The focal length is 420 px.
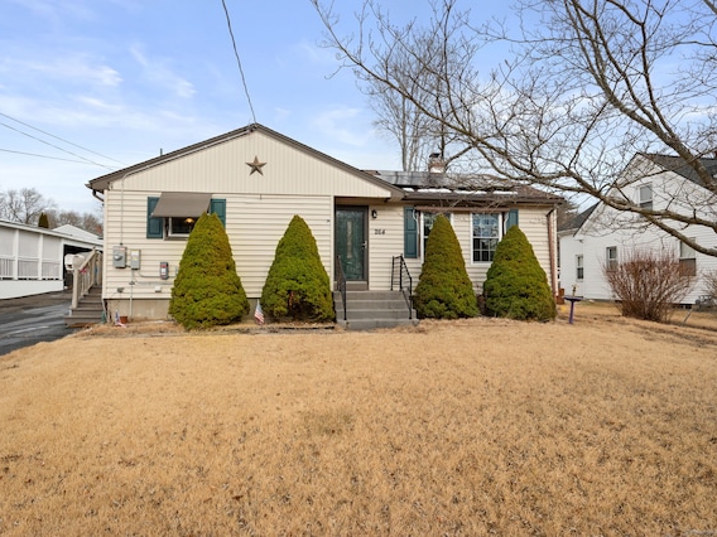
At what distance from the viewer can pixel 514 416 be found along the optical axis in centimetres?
366

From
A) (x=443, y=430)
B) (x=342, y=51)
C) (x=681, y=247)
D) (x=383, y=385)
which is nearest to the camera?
(x=443, y=430)

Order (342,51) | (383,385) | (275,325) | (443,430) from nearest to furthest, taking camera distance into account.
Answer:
(443,430), (383,385), (342,51), (275,325)

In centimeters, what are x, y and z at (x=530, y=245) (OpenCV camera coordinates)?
(430, -58, 1069)

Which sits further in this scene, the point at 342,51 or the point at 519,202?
the point at 519,202

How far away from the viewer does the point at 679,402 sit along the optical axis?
13.1ft

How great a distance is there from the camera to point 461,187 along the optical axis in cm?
836

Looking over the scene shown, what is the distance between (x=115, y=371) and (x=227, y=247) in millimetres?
4448

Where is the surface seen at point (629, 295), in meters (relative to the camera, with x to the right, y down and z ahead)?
(7.66, 0.77, 12.19)

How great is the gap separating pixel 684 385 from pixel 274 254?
26.4 feet

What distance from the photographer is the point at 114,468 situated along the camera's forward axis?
2786mm

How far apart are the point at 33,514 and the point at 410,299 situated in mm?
7850

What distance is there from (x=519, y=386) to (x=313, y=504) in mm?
2874

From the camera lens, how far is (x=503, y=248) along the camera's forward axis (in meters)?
10.4

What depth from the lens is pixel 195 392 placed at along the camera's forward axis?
4.34 m

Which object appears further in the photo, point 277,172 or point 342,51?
point 277,172

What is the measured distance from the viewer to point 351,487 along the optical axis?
103 inches

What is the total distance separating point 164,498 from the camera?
8.05ft

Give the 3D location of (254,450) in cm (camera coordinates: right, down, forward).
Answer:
(-76, 133, 307)

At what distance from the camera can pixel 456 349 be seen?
21.2 ft

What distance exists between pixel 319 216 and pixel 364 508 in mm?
8591

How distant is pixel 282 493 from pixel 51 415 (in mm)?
2530

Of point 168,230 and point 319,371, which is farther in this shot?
point 168,230
